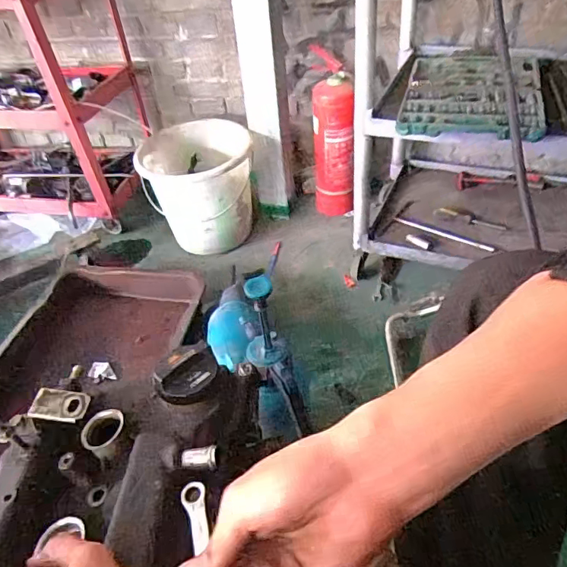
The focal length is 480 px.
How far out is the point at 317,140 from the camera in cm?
144.0

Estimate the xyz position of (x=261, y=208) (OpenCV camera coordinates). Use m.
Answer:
(-0.071, -0.244, 1.573)

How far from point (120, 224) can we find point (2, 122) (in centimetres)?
42.8

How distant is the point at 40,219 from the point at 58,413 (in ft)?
4.65

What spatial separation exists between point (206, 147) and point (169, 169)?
13.4cm

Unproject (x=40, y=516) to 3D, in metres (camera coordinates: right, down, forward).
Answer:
(-0.171, 0.164, 0.335)

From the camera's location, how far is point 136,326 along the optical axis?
124.2cm

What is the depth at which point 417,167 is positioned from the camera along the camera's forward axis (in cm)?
151.7

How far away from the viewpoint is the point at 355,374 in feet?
3.60

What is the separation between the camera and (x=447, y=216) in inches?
51.57

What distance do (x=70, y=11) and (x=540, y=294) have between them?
5.578 ft

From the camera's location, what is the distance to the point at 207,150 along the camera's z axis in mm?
1485

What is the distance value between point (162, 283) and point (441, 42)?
1.01 metres

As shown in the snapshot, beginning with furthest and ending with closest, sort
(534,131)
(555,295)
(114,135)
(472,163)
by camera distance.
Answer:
(114,135), (472,163), (534,131), (555,295)

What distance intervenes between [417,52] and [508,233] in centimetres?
53.0

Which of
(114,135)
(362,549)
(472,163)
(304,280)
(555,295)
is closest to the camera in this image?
(362,549)

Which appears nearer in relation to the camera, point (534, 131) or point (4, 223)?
point (534, 131)

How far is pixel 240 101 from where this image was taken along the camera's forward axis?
1643 mm

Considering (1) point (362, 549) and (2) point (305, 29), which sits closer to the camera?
(1) point (362, 549)

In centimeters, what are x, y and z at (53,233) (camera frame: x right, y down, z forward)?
(-75.4, -16.3, 156.2)

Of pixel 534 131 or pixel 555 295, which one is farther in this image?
pixel 534 131

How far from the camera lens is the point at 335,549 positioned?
0.23 m

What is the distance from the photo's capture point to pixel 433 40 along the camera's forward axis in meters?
1.33
